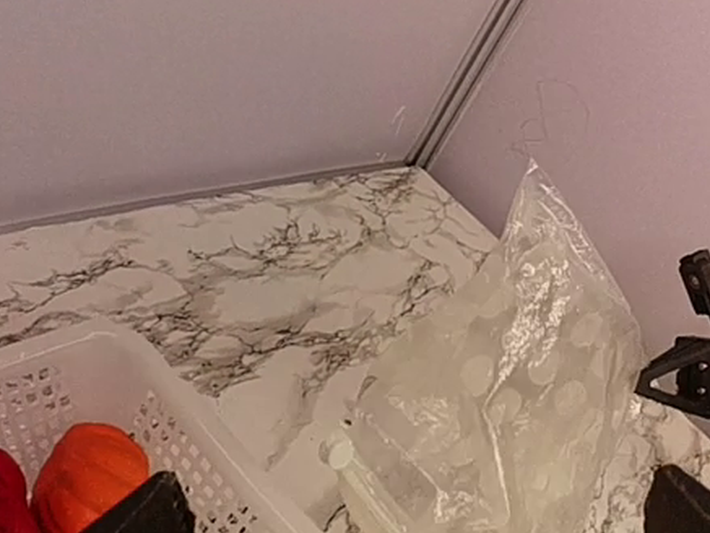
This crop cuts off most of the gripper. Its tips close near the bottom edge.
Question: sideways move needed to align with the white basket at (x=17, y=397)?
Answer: 0.224 m to the left

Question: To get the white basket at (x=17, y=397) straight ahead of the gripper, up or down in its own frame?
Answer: down

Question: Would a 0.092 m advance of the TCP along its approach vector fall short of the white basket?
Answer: yes

